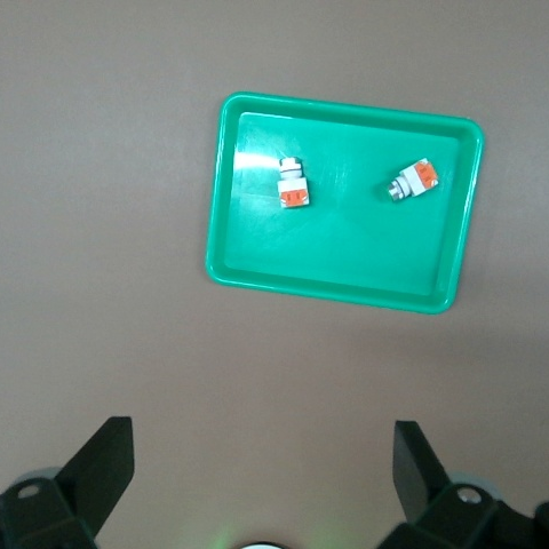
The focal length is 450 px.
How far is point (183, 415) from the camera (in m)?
0.668
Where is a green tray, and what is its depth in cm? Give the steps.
Location: (355, 246)
Opposite edges: (214, 186), (469, 218)
Span in pixels = √((469 - 214)² + (218 - 186)²) = 257 px
Real span ≈ 33.7 cm
Distance = focal length · real span / span in pixels = 450 · 33.7 / 257 = 59.0 cm
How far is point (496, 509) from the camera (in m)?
0.101
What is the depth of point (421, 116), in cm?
55.7
